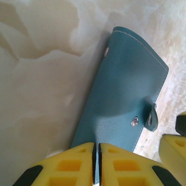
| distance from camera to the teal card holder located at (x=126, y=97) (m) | 0.100 |
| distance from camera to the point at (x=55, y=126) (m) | 0.089 |
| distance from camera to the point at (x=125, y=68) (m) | 0.092 |
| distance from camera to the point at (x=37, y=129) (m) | 0.080 |
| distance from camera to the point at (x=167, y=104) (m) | 0.255 |
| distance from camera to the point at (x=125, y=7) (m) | 0.104 |
